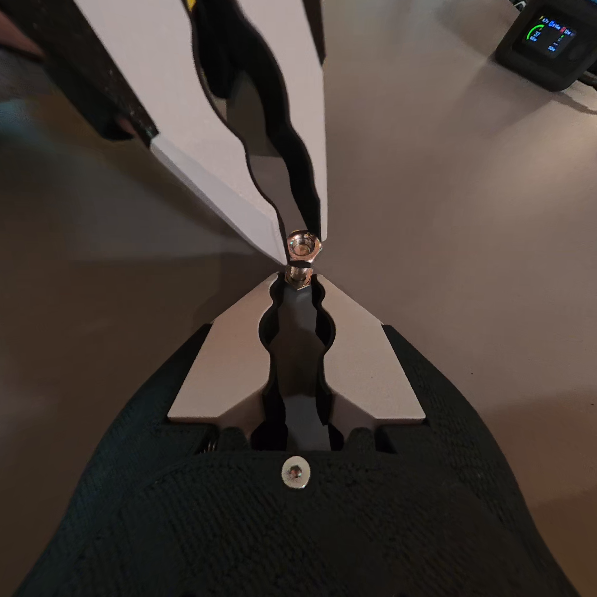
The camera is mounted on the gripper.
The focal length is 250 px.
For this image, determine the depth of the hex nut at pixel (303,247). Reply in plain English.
The hex nut at pixel (303,247) sits about 120 millimeters away.

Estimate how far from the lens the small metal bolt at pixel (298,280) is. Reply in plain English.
Approximately 141 millimeters.

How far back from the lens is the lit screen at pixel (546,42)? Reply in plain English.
Roughly 216 millimeters.

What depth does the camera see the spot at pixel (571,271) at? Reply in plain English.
Its depth is about 179 millimeters.

